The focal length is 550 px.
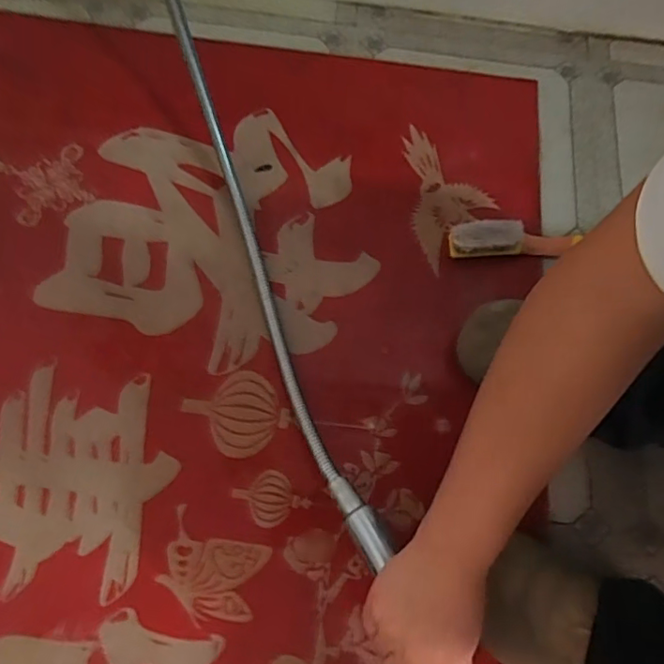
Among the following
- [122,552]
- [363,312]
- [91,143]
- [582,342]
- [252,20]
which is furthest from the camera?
[252,20]

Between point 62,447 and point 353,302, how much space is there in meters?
0.315

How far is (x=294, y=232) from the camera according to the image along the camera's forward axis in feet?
1.951

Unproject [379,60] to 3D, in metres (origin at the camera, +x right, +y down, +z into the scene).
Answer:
(0.061, -0.352, 0.713)

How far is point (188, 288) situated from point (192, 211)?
95 millimetres

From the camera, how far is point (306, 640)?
458 mm

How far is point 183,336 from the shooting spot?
1.789ft

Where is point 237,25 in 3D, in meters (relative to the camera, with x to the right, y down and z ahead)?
(-0.123, -0.398, 0.711)

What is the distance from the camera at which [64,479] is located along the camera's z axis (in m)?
0.489

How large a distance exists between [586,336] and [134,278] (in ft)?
1.459

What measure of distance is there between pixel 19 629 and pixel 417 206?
1.828 feet

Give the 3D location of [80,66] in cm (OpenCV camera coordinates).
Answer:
(-31.3, -33.0, 67.3)

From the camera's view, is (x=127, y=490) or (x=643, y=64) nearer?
(x=127, y=490)

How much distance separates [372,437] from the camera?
1.716 feet

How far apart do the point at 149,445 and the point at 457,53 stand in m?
0.617

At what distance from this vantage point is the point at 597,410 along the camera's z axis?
0.306 m

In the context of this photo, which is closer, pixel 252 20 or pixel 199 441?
pixel 199 441

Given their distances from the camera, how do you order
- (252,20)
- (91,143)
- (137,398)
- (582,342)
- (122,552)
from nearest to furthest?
(582,342) < (122,552) < (137,398) < (91,143) < (252,20)

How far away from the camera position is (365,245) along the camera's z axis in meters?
0.599

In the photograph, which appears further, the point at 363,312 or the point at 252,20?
the point at 252,20

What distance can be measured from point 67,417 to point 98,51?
1.529ft

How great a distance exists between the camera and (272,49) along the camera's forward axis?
0.709m

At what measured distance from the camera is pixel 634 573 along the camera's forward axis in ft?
1.648
